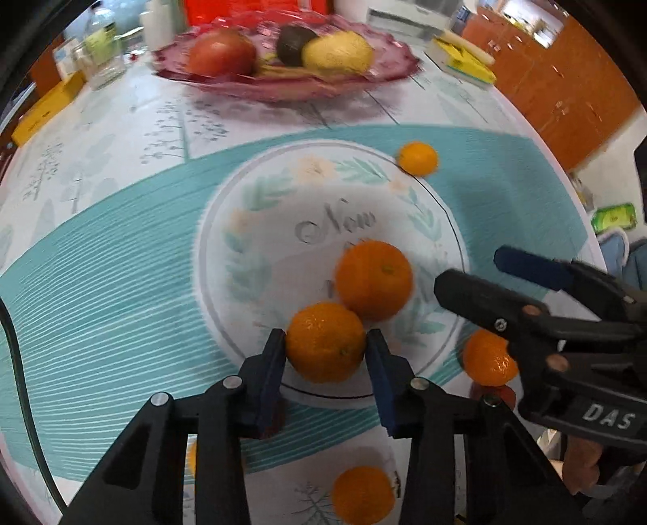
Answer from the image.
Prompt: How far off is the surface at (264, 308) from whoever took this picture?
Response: 5.7 inches

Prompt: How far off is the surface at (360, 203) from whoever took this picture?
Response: 7.0 inches

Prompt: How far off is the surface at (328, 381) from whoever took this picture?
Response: 4.2 inches

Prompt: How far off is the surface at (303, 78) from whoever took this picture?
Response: 4.6 inches

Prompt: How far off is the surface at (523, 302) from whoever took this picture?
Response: 2.7 inches

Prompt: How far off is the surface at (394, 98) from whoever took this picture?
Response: 9.4 inches

